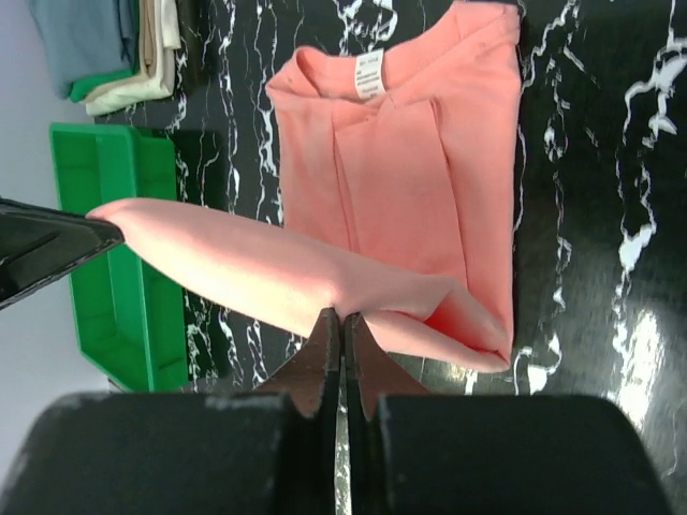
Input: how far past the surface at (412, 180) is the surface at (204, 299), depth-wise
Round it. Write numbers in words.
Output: Twenty-four centimetres.
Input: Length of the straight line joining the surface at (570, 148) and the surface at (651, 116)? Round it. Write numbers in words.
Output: Four centimetres.
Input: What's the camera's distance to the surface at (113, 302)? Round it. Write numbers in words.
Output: Seventy-one centimetres.
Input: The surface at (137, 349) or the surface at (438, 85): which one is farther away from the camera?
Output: The surface at (137, 349).
